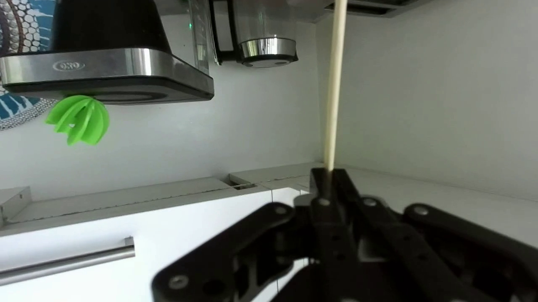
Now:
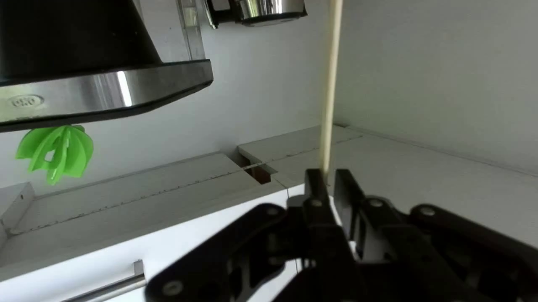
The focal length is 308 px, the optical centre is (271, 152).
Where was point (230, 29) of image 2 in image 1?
[231, 69]
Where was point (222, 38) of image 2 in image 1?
[224, 76]
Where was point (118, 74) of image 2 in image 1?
[145, 50]
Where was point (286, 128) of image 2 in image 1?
[276, 162]
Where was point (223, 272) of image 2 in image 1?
on the gripper
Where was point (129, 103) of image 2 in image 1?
[149, 73]
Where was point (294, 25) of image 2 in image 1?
[286, 69]
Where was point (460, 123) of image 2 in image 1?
[430, 153]
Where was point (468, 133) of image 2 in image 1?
[437, 161]
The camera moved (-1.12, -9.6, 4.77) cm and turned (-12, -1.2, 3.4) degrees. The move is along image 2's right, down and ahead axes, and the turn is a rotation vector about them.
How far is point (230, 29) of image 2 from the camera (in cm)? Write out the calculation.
In image 1: (231, 69)
Lens distortion: small
With the camera's turn undone = (231, 69) rotated by (12, 1.2, -3.4) degrees = (227, -2)
Shift in y = -2 - 29 = -31 px
Pixels from centre = -2 - 152 = -154 px
Depth = (focal length × move down - pixels from centre × move ahead) / shift = (308 × (-9.6) - (-154) × 4.77) / (-31) = (-2956.8 - (-734.58)) / (-31) = -2222.22 / (-31) = 71.7 cm
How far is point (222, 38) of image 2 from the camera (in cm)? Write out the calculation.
In image 1: (224, 76)
Lens distortion: small
With the camera's turn undone = (224, 76) rotated by (12, 1.2, -3.4) degrees = (220, 6)
Shift in y = 6 - 38 = -32 px
Pixels from centre = 6 - 152 = -146 px
Depth = (focal length × move down - pixels from centre × move ahead) / shift = (308 × (-9.6) - (-146) × 4.77) / (-32) = (-2956.8 - (-696.42)) / (-32) = -2260.38 / (-32) = 70.6 cm
